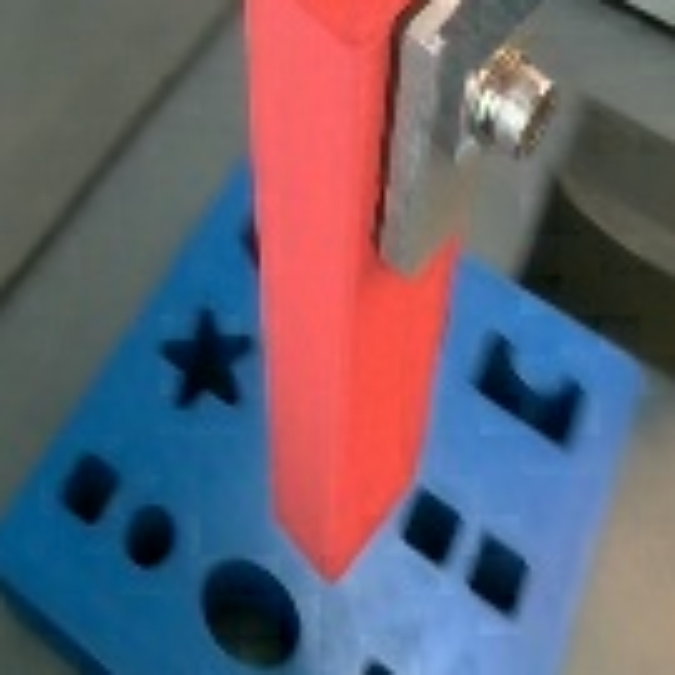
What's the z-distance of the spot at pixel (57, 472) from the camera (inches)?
Its depth is about 14 inches.
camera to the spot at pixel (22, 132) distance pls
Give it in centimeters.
45 centimeters.
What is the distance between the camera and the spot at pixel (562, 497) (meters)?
Approximately 0.37 meters.
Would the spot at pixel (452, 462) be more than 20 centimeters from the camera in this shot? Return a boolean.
True
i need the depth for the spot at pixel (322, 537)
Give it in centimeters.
Approximately 22 centimeters.
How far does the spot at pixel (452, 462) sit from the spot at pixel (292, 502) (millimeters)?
I get 162 millimeters.
